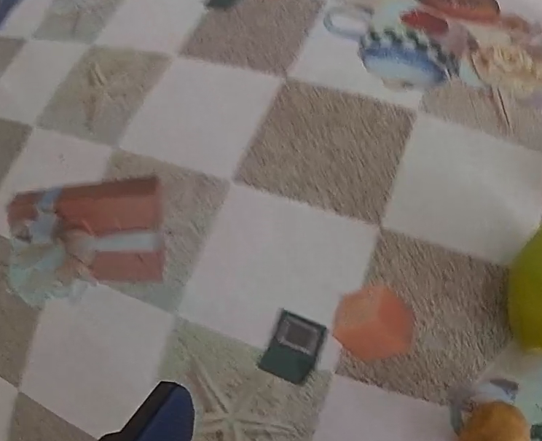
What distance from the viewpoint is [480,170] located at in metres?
0.180

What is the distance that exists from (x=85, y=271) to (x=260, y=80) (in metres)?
0.121

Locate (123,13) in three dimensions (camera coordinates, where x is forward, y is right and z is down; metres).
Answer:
(0.255, -0.100, -0.130)

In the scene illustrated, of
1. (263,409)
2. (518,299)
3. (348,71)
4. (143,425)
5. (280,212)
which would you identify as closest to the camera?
(143,425)

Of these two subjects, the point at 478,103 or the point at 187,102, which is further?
the point at 187,102

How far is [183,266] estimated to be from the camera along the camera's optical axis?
18.3 cm

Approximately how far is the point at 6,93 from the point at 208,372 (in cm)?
22.1

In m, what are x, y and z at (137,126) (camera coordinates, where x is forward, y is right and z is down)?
(0.215, -0.068, -0.047)

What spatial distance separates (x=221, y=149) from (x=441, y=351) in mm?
128

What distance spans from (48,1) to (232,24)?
16.7 centimetres

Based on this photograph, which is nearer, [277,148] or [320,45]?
[277,148]

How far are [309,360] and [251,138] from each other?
100 mm

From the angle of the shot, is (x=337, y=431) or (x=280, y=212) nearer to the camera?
(x=337, y=431)

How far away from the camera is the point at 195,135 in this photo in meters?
0.207

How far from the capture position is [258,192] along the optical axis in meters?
0.191

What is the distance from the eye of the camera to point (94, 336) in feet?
0.583

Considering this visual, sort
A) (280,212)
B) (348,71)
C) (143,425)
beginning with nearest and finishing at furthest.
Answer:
(143,425), (280,212), (348,71)

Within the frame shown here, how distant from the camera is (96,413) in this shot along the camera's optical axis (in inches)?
6.50

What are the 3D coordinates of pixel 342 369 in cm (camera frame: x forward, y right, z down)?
(15.7, 2.5, 5.5)

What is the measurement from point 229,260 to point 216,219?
0.064ft

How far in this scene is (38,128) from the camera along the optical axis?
0.749 feet

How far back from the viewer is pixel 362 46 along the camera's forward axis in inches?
8.48

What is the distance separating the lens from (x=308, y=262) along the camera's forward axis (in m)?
0.175
